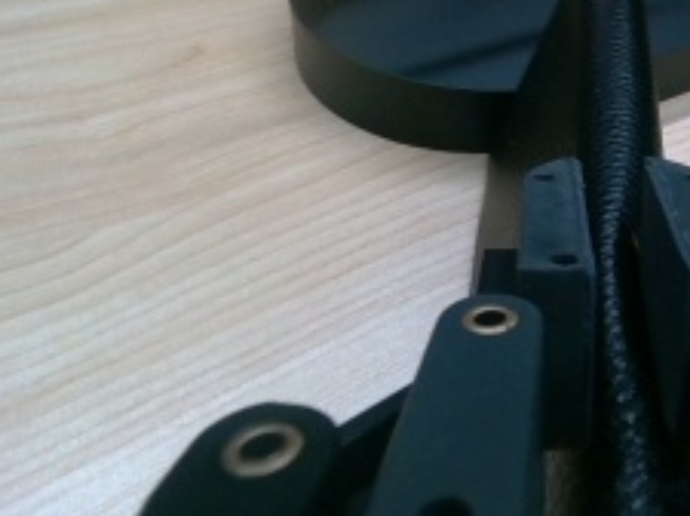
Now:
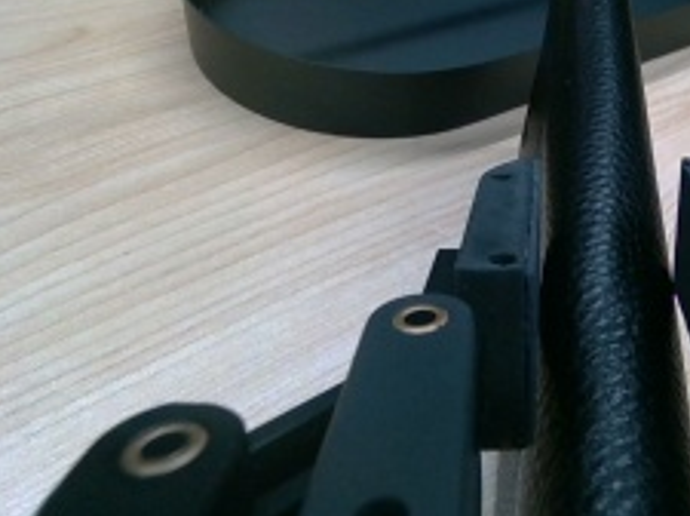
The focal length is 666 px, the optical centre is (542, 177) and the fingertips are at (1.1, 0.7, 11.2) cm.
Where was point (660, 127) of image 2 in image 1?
out of view
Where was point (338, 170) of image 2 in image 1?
[439, 183]
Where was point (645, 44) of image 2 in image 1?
out of view
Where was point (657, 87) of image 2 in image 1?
out of view
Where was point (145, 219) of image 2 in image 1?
[267, 228]
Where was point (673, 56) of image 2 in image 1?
out of view
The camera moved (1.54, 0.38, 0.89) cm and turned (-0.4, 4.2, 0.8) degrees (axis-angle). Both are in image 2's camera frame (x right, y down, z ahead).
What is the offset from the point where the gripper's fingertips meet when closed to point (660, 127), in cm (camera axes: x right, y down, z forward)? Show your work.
Same point in image 1: out of view, so can't triangulate
Depth by eye ≈ 29.6 cm
Right of the camera = (x - centre x) × depth / focal length = (660 - 542) × 29.6 / 666 = 5.2 cm
Down from the camera = (y - centre y) × depth / focal length = (127 - 177) × 29.6 / 666 = -2.2 cm
From the fingertips = (right, down, depth) - fingertips = (5.2, -2.2, 29.6) - (1.1, 0.7, 11.2) = (4.1, -2.9, 18.4) cm
Between the fingers? no
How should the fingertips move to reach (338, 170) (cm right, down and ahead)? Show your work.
Same point in image 1: (439, 183)
Lens distortion: small
Without the rotation = (439, 183) rotated by (0.4, -4.2, -0.8) degrees = (388, 180)
Parallax in x = 388 - 338 = 50 px
Pixels from centre = 388 - 542 = -154 px
Depth = (focal length × move right - pixels from centre × move ahead) / parallax = (666 × 1.54 - (-154) × 0.89) / 50 = (1025.64 - (-137.06)) / 50 = 1162.7 / 50 = 23.3 cm
Right of the camera = (x - centre x) × depth / focal length = (338 - 542) × 23.3 / 666 = -7.1 cm
Down from the camera = (y - centre y) × depth / focal length = (170 - 177) × 23.3 / 666 = -0.2 cm
From the fingertips = (right, down, depth) - fingertips = (-7.1, -0.2, 23.3) - (1.1, 0.7, 11.2) = (-8.2, -0.9, 12.1) cm
Between the fingers? no
